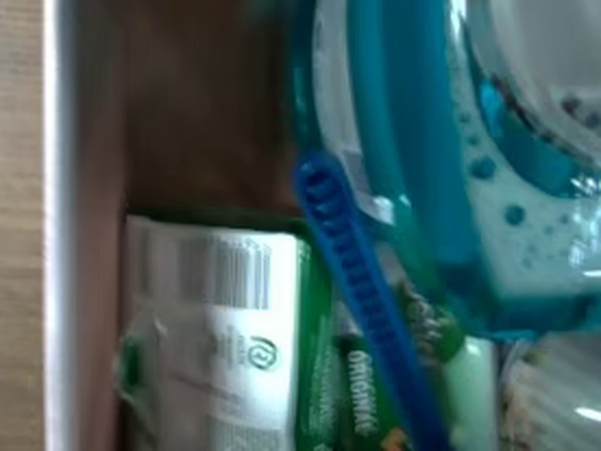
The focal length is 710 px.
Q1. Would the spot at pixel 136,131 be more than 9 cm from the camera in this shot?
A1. Yes

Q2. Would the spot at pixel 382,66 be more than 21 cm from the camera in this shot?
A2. No

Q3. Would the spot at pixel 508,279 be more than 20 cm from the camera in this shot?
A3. No

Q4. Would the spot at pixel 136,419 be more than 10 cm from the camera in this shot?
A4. Yes

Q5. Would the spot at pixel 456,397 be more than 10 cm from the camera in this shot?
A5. Yes

